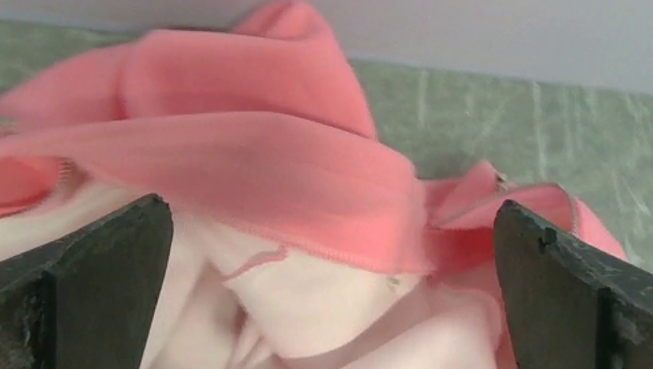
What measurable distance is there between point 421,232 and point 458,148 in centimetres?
16.9

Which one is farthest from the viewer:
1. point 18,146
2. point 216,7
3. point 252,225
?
point 216,7

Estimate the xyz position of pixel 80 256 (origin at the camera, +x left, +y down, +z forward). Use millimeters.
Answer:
(43, 12, 104)

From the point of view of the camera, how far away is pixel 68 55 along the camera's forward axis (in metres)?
0.376

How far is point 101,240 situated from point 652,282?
0.097 metres

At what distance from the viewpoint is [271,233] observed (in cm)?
31.4

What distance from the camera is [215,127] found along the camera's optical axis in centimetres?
30.9

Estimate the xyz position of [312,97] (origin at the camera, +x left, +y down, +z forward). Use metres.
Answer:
(0.008, -0.051, 0.339)

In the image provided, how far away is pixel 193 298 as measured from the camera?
0.334m

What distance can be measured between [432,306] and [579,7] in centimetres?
28.2

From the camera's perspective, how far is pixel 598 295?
0.085m

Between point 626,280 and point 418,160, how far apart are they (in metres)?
0.403

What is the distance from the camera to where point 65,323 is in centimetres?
9.9

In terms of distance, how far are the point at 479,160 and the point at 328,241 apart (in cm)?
25.3

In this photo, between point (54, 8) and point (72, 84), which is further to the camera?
point (54, 8)

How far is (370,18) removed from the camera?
0.438 metres

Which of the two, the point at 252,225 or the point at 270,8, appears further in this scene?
the point at 270,8

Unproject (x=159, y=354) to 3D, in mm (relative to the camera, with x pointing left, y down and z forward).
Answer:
(90, 92, 328)

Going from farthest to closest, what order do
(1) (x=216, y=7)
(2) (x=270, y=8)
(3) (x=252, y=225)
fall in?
1. (1) (x=216, y=7)
2. (2) (x=270, y=8)
3. (3) (x=252, y=225)

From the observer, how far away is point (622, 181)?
61.9cm

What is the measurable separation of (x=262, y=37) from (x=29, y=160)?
0.468ft

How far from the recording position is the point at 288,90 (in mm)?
337
